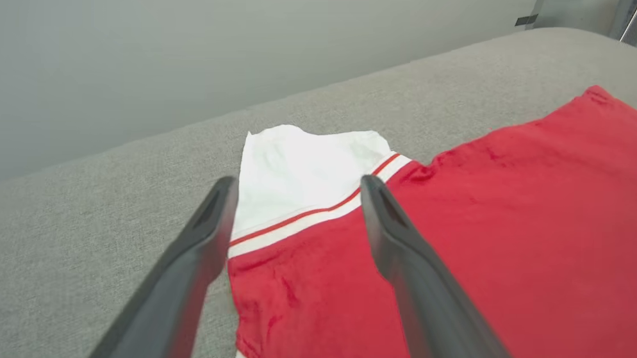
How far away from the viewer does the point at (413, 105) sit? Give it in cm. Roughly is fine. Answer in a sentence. The camera depth at the point at (413, 105) is 35 centimetres.
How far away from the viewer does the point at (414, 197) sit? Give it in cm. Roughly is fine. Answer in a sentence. The camera depth at the point at (414, 197) is 25 centimetres.
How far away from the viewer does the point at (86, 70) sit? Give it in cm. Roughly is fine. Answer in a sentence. The camera depth at the point at (86, 70) is 43 centimetres.
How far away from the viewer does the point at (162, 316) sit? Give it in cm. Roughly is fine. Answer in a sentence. The camera depth at the point at (162, 316) is 6 centimetres.
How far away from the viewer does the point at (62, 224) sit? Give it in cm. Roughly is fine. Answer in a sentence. The camera depth at the point at (62, 224) is 24 centimetres.
